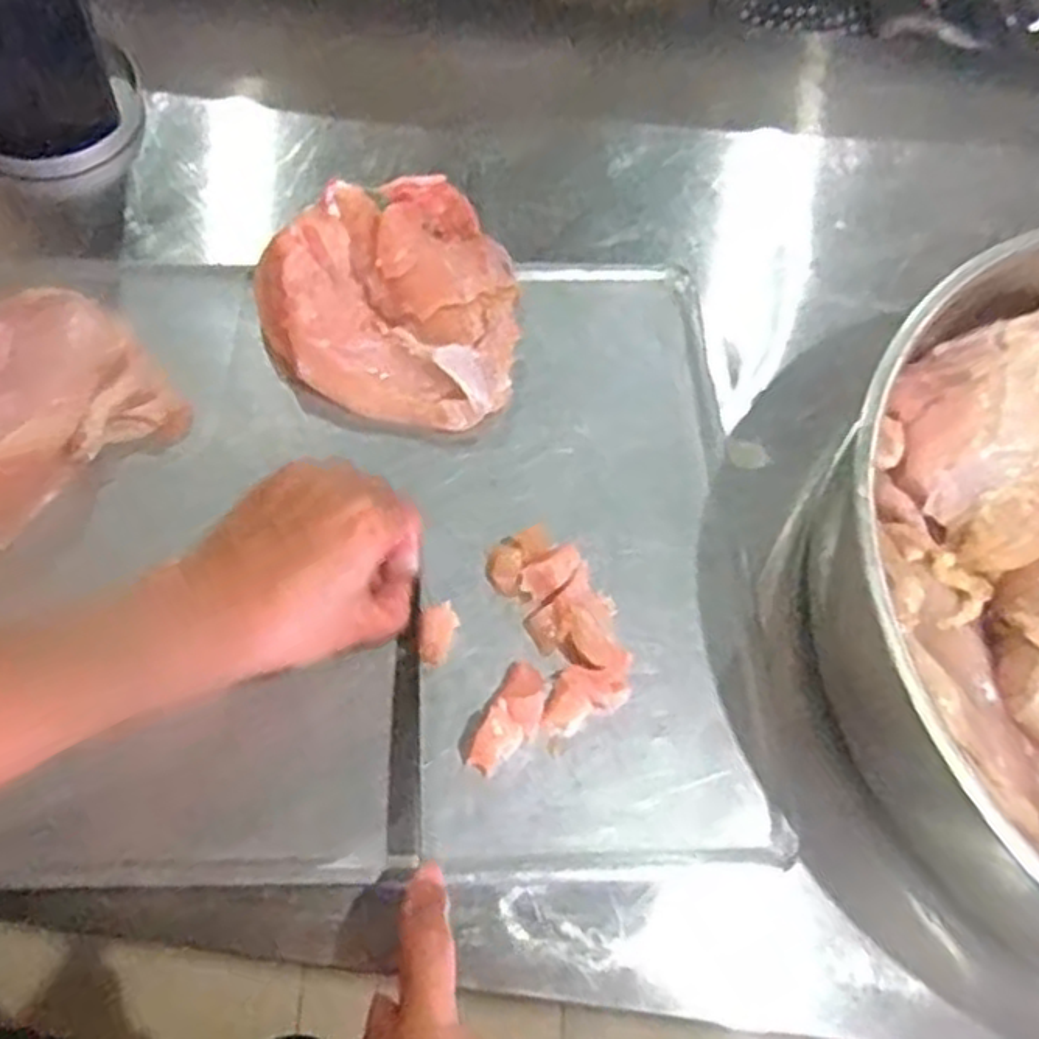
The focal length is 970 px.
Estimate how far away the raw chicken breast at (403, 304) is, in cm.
52.7
